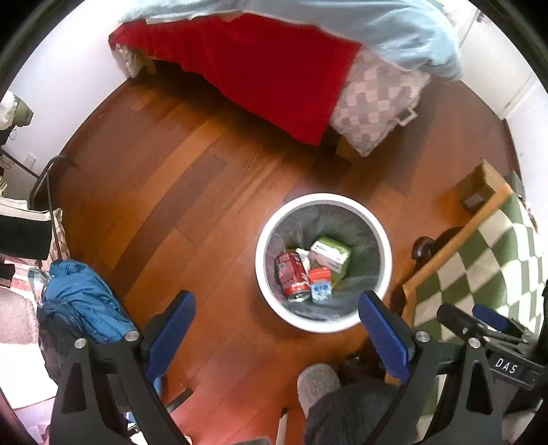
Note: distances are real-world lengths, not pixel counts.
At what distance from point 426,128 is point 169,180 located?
122.9 centimetres

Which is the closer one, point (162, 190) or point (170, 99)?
point (162, 190)

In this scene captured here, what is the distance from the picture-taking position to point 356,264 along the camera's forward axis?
444 millimetres

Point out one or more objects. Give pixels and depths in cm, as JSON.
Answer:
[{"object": "red sheet", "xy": [260, 71], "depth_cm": 48.1}, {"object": "red soda can", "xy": [291, 275], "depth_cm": 45.6}, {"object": "small red-and-blue pack", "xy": [320, 283], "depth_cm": 46.6}, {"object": "green-and-white carton", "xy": [329, 254], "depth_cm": 46.5}, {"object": "white round trash bin", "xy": [383, 239], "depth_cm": 35.1}, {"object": "grey slipper", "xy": [316, 383], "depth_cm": 46.3}]

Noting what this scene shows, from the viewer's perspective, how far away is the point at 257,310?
58.0 cm

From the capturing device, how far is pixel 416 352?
6.1 cm

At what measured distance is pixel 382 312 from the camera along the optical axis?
86 millimetres

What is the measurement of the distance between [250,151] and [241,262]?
1.295 feet

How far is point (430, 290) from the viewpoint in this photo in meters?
0.405

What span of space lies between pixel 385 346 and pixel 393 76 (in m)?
0.480

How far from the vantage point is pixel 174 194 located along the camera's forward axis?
2.216 ft

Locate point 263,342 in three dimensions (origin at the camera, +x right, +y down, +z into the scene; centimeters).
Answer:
(-3.7, 32.3, 55.5)

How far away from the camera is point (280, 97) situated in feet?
1.740

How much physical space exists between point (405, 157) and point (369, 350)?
750 millimetres

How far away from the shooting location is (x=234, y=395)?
0.505 metres

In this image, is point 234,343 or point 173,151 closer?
point 234,343

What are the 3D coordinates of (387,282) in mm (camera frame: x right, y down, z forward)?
(200, 91, 335)
